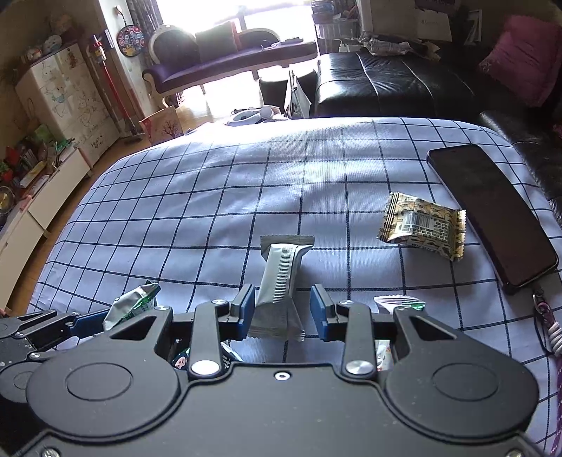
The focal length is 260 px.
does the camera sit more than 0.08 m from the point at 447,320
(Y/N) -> Y
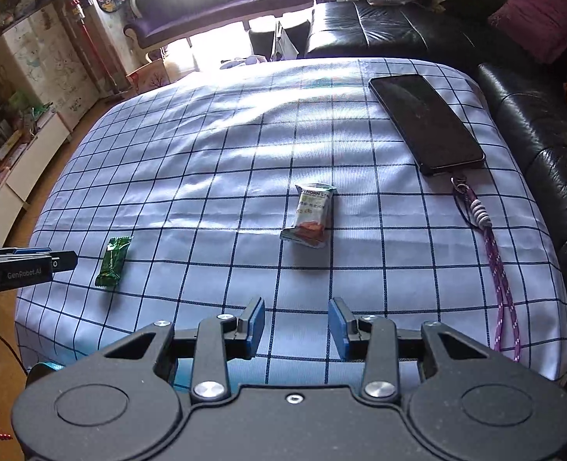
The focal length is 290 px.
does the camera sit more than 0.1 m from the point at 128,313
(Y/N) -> Y
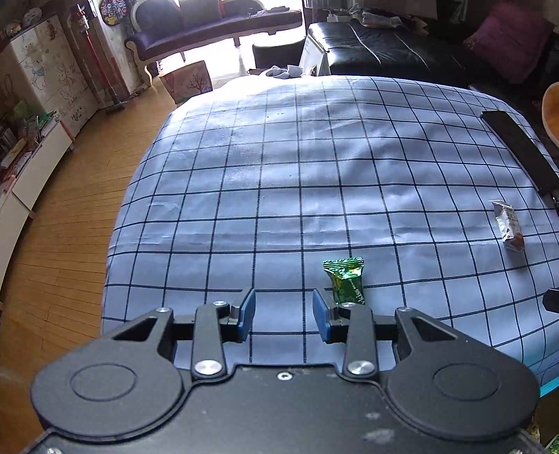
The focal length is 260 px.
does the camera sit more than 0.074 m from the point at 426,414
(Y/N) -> N
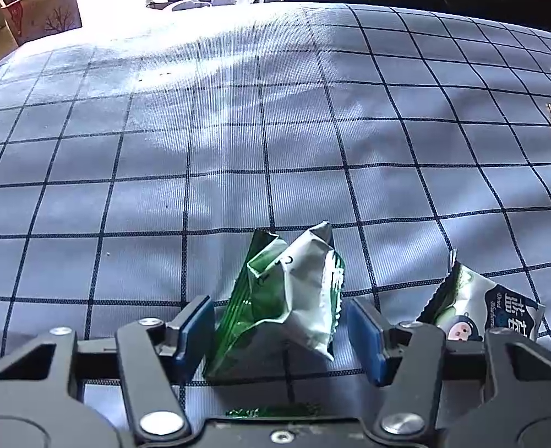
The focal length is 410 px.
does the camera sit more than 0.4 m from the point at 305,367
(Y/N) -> N
